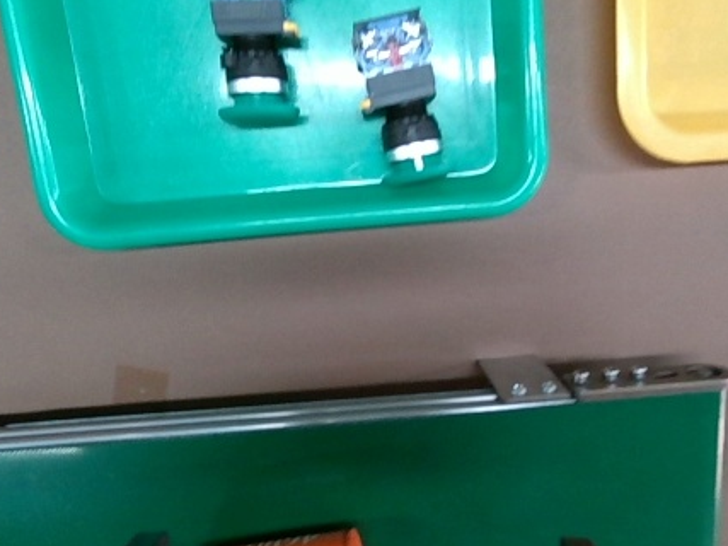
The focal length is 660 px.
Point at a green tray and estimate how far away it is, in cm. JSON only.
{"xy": [140, 164], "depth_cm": 34.2}
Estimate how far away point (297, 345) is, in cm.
37.1
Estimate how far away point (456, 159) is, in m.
0.351
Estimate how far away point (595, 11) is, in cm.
33.7
